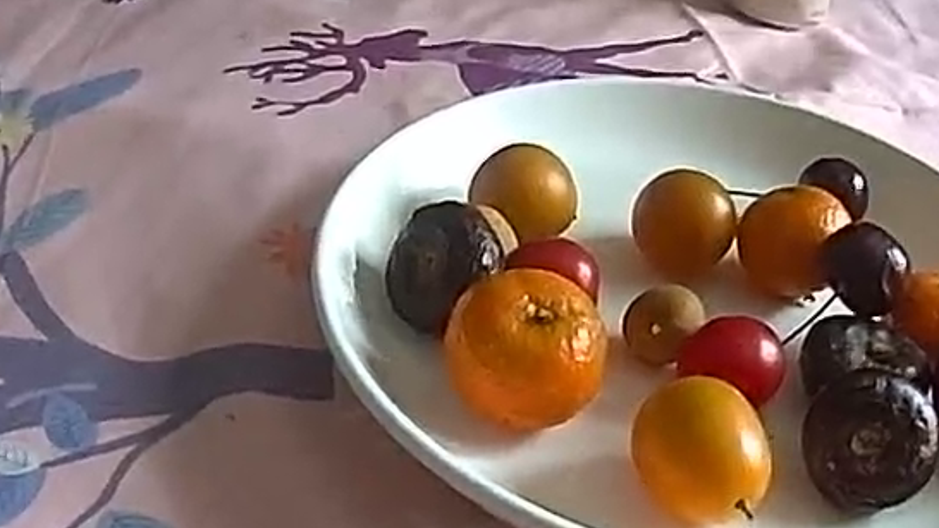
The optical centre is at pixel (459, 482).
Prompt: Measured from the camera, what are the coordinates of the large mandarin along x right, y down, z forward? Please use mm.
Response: (16, -19, 285)

